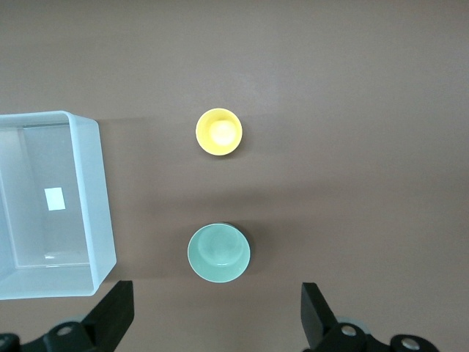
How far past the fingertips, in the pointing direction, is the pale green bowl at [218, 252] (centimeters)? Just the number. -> 42.5
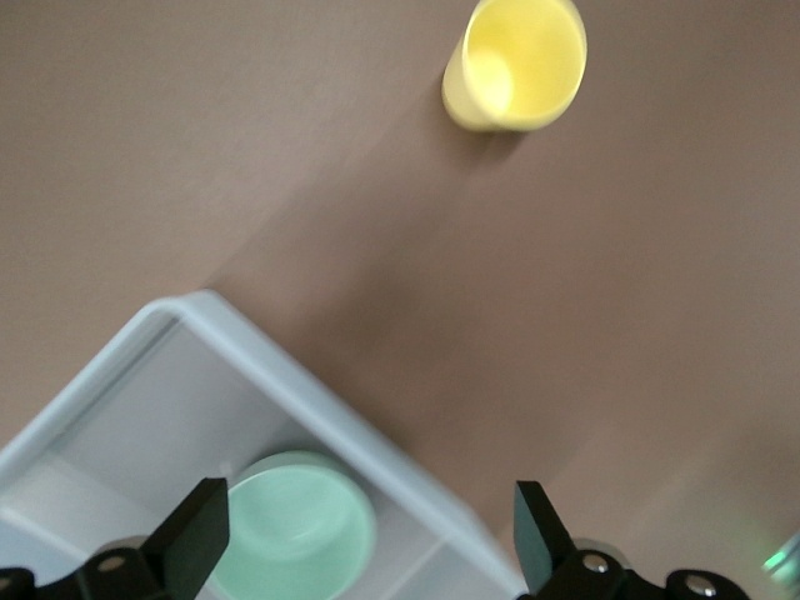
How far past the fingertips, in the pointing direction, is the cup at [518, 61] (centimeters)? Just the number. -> 19.7
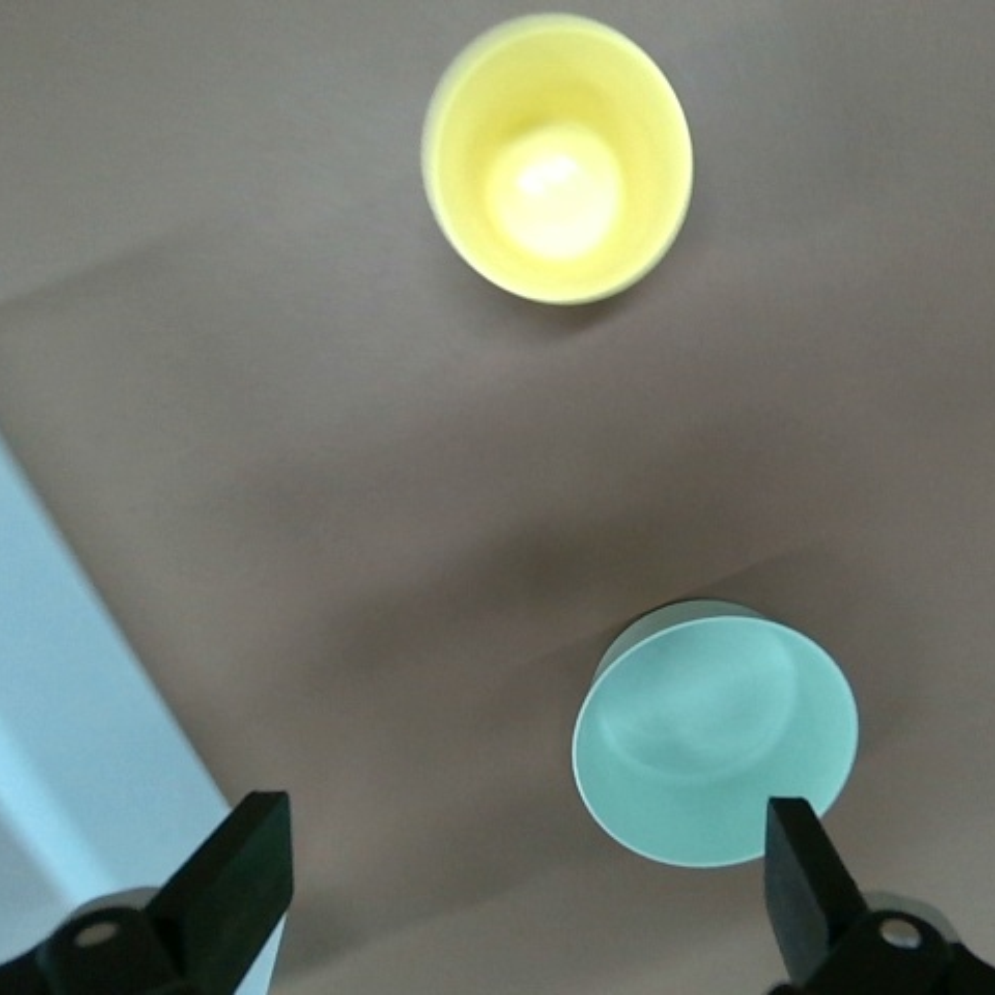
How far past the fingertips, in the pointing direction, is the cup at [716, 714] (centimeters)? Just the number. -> 22.3
